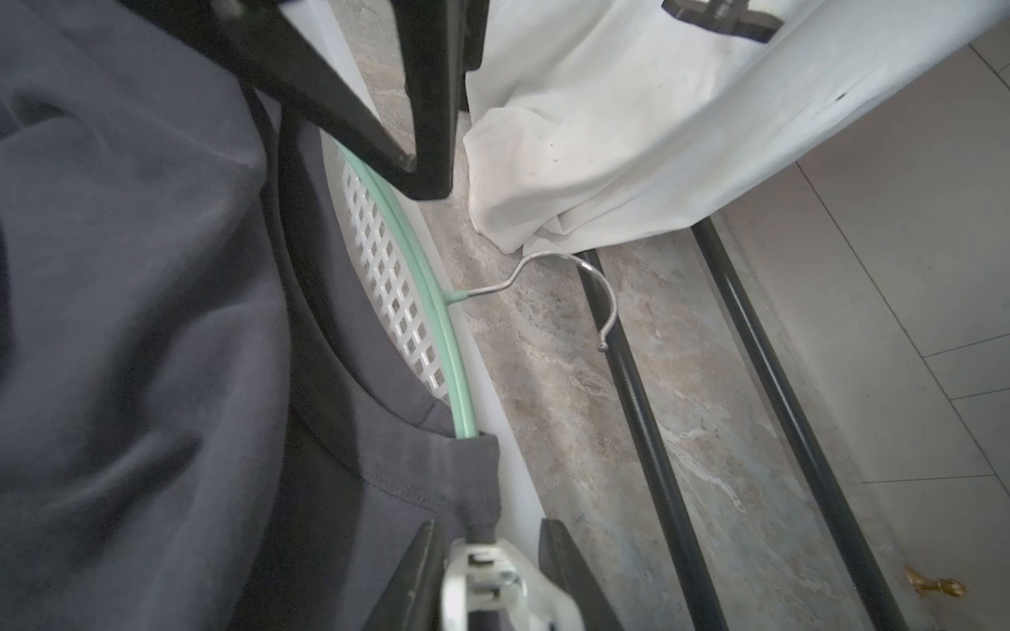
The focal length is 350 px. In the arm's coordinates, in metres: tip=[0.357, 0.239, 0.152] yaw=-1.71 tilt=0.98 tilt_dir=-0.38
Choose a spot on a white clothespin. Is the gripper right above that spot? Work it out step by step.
White clothespin: pixel (492, 579)
Spot straight below the gripper: (492, 536)
Offset right in the picture ≈ -0.006 m
Offset up in the picture ≈ -0.008 m
Picture right, in the arm's axes = (cos(yaw), sin(yaw)) = (cos(-1.71), sin(-1.71)) = (-0.139, -0.990)
Picture up, in the arm's axes = (-sin(yaw), cos(yaw)) = (0.990, -0.139)
Move = offset right * picture right + offset up * picture up = -0.006 * (-0.139, -0.990) + (-0.008) * (0.990, -0.139) = (-0.007, 0.007) m
Goal = tip + move = (0.357, 0.239) + (-0.007, 0.007) = (0.350, 0.246) m
Distance to move = sqrt((-0.007)^2 + 0.007^2) = 0.010 m
Lined up (within 0.02 m)? 0.010 < 0.02, so yes
